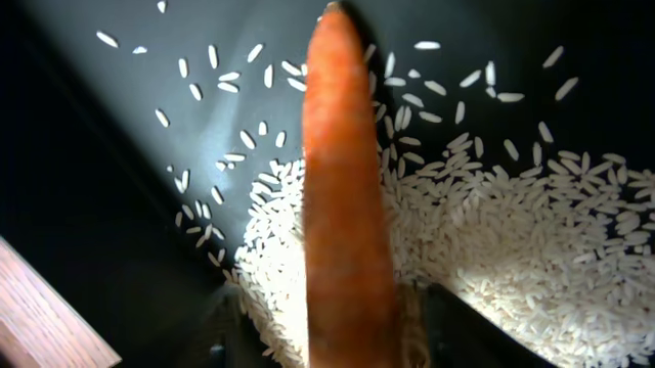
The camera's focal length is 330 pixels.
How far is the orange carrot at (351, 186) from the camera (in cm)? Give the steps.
True size ≈ 2.0 cm
Edge pixels: (304, 189), (379, 185)
Size in the image = √((379 − 304)² + (189 − 185)²) = 75 px
Depth = focal length × true size ÷ size in the image = 330 × 2.0 ÷ 75 = 8.8 cm
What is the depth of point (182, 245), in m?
0.128
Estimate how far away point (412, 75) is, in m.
0.096
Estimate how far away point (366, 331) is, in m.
0.081
